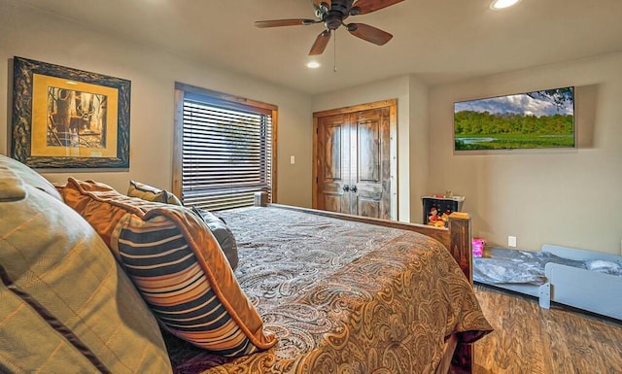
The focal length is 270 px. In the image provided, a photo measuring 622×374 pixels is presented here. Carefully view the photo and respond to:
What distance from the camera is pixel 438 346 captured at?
117 centimetres

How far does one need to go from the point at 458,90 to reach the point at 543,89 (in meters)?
0.93

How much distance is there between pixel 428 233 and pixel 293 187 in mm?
2839

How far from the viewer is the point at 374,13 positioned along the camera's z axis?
7.12 ft

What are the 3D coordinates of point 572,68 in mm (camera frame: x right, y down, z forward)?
(2942, -1332, 3078)

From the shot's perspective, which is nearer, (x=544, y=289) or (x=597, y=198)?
(x=544, y=289)

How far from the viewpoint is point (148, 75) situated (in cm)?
275

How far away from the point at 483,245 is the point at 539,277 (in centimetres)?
82

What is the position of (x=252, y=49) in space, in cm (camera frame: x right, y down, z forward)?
(-61, -142, 283)

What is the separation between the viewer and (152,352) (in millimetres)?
487

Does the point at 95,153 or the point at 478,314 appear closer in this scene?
the point at 478,314

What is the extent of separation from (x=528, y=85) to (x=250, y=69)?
3398 millimetres

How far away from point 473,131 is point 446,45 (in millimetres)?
1410

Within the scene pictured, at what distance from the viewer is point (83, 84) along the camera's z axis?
2.36m

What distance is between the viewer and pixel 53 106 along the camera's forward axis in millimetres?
2227

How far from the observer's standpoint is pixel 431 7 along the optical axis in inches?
82.6

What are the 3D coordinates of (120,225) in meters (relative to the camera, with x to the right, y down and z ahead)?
(-0.37, 0.08, 0.54)

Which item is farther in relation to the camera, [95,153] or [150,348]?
[95,153]

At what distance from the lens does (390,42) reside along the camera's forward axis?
8.78 ft

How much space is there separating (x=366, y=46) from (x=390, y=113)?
1202mm

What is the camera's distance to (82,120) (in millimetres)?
2363

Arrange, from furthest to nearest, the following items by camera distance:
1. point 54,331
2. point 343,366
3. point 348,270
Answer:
point 348,270
point 343,366
point 54,331

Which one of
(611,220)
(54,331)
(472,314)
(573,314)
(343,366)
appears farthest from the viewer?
(611,220)
